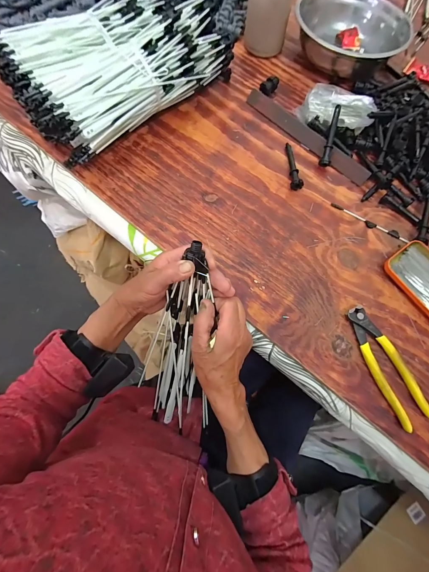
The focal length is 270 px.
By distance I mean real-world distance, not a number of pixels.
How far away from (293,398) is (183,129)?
1.942 ft

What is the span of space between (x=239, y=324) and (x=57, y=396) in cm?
25.3

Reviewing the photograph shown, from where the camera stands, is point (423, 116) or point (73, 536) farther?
point (423, 116)

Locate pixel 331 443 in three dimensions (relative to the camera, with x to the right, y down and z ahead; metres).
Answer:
(0.389, 0.522, 0.867)

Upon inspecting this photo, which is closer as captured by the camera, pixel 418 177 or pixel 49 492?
pixel 49 492

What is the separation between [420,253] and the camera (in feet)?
1.329

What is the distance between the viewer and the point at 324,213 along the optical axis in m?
0.439

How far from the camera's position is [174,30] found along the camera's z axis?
1.318 ft

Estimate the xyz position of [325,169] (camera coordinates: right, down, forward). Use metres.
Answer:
(0.201, -0.208, 0.468)

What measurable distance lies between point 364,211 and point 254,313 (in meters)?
0.261

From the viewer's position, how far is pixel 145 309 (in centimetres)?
37.4

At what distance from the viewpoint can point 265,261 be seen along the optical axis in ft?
1.349

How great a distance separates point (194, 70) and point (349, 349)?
50.0cm

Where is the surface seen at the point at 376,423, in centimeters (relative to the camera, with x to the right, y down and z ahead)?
(21.8, 18.5, 34.9)

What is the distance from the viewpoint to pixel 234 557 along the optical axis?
227mm

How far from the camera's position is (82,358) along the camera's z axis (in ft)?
1.196

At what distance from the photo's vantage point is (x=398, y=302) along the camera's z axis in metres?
0.396

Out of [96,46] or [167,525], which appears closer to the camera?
[167,525]

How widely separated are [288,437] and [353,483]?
598 millimetres

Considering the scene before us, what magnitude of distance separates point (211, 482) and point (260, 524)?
7.7cm

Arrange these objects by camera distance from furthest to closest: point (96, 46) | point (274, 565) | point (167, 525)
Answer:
point (96, 46), point (274, 565), point (167, 525)

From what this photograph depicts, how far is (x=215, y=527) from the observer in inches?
9.63

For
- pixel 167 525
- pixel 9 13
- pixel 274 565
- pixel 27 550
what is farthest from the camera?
pixel 9 13
